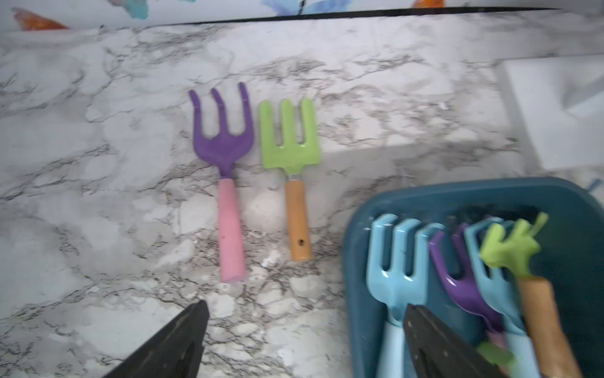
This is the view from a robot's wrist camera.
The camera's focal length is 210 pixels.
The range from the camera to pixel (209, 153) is 24.7 cm.
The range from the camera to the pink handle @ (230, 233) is 21.4 cm.
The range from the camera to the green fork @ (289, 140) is 26.0 cm.
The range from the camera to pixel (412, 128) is 27.6 cm.
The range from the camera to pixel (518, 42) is 31.5 cm.
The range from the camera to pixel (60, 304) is 21.2 cm.
